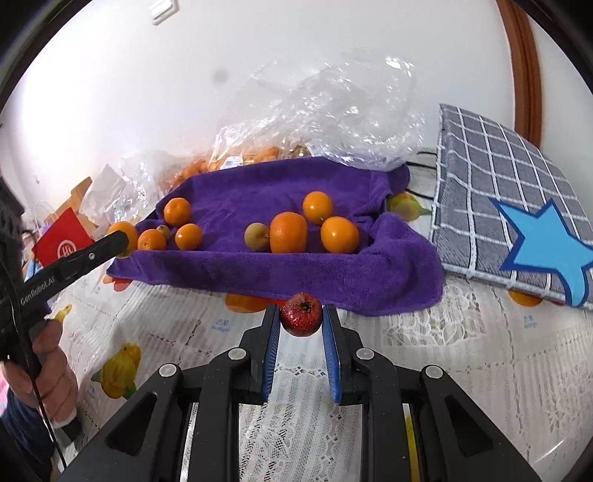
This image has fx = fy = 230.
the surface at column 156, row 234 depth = 24 centimetres
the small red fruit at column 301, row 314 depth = 11 centimetres
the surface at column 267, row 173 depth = 33 centimetres
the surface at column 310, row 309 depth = 11 centimetres
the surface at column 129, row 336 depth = 17 centimetres
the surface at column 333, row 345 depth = 9 centimetres
